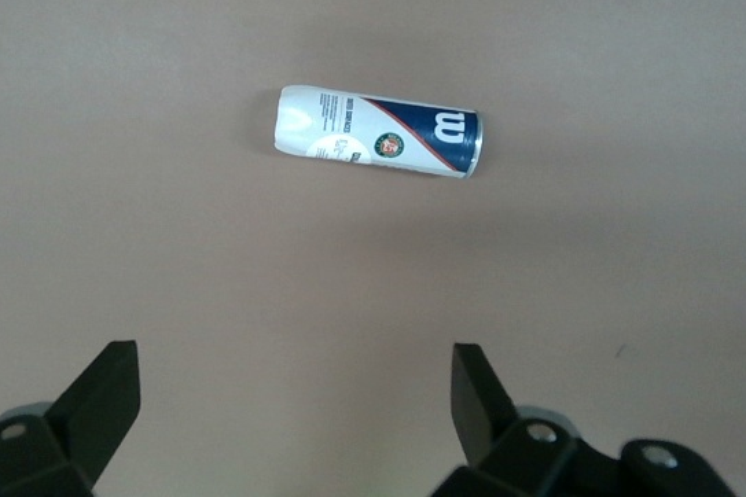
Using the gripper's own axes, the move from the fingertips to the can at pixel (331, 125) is 13 mm to the right, 78 mm up and 386 mm forward.
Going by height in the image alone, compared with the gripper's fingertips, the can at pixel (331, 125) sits higher.
